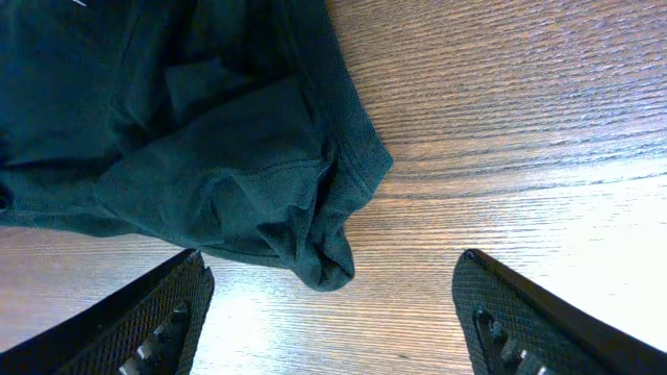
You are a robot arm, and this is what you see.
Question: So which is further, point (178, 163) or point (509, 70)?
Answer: point (178, 163)

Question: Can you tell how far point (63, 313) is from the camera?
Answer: 31.3 centimetres

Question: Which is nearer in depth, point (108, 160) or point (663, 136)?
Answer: point (663, 136)

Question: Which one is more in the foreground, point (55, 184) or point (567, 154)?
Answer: point (567, 154)

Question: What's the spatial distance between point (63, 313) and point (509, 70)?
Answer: 40.5 centimetres

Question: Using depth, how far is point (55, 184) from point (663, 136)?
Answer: 35.1 centimetres

